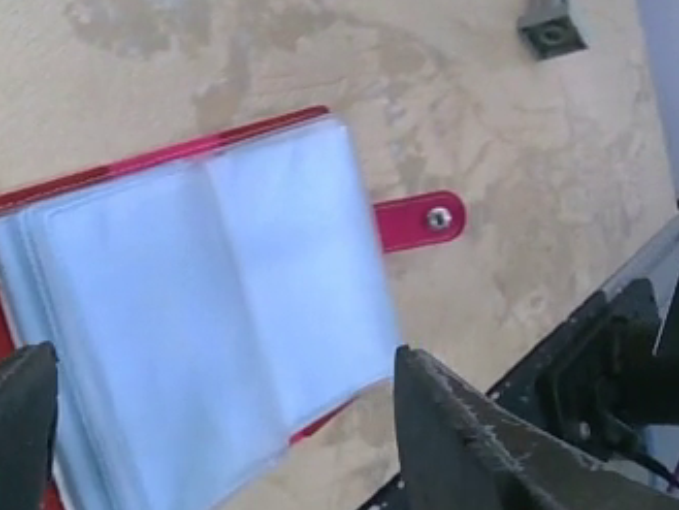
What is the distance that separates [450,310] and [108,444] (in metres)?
0.208

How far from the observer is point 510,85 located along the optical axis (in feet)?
1.503

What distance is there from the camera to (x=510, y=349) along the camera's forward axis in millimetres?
420

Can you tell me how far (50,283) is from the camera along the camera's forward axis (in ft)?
0.615

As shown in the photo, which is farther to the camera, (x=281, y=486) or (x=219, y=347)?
(x=281, y=486)

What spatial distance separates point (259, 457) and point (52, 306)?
8.3cm

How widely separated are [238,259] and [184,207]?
2.6cm

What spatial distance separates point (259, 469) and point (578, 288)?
1.051ft

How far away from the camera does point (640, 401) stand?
47.5 cm

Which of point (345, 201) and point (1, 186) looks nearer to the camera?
point (1, 186)

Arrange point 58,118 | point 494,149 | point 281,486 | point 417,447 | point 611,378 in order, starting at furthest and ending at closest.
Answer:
point 611,378
point 494,149
point 281,486
point 58,118
point 417,447

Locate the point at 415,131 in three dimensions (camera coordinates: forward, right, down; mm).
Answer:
(366, 34, -56)

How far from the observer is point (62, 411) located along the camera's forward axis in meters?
0.187

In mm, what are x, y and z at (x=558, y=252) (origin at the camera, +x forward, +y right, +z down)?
(485, 127, -2)

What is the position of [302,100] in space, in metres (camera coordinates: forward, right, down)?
(0.299, -0.014, -0.058)

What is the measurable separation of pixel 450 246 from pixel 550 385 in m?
0.104

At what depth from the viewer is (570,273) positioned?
0.499 metres

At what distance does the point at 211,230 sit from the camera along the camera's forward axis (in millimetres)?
235

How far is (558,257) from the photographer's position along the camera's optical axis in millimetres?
484

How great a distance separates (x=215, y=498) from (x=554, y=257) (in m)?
0.310

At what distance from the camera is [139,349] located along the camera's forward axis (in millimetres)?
207

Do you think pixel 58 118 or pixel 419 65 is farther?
pixel 419 65

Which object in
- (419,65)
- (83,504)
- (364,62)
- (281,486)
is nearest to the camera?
(83,504)
